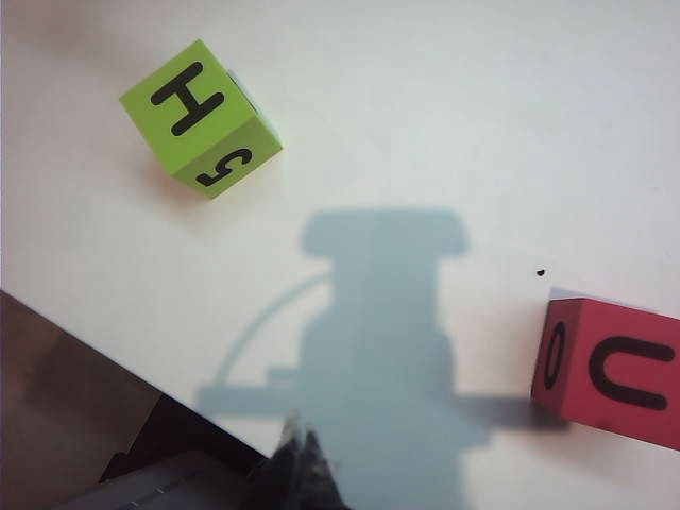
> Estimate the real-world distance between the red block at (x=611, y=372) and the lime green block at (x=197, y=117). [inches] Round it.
8 inches
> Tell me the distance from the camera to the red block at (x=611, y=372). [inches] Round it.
8 inches
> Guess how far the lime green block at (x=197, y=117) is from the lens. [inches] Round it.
9 inches
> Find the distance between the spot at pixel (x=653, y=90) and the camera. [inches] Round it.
10 inches
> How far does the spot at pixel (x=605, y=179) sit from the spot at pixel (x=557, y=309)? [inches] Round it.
3 inches
